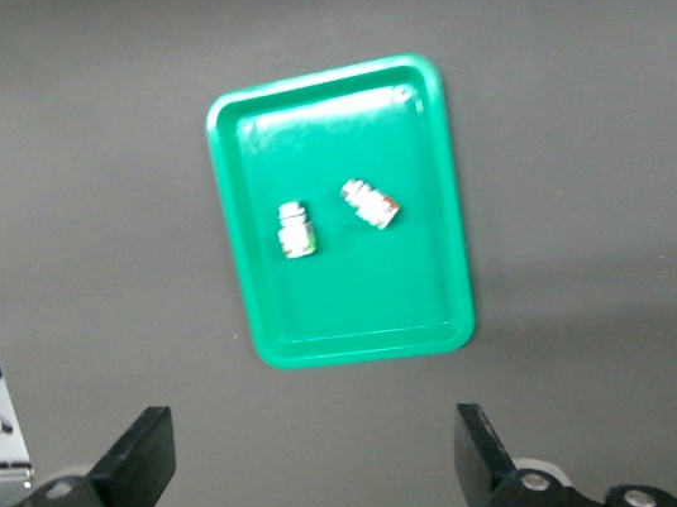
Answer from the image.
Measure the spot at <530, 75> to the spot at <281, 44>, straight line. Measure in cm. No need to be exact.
~28 cm

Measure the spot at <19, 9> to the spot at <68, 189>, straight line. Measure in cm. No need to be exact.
~22 cm

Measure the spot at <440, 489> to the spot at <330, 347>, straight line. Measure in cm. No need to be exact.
~24 cm

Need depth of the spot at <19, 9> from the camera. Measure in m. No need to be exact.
~0.60 m

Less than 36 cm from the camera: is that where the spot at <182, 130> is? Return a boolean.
false

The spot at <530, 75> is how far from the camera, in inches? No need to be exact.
~20 in

